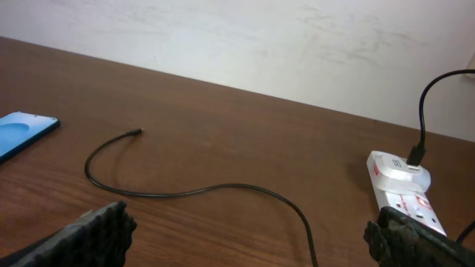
Question: Cropping steadily from the right border, which object starts losing pixels first: the white charger adapter at (401, 180) or the phone at (24, 127)?
Options: the phone | the white charger adapter
Answer: the white charger adapter

Question: To bring the white charger adapter at (401, 180) into the middle of the view after focusing on the phone at (24, 127), should I tell the operator to pan right or left?
Options: right | left
Answer: right

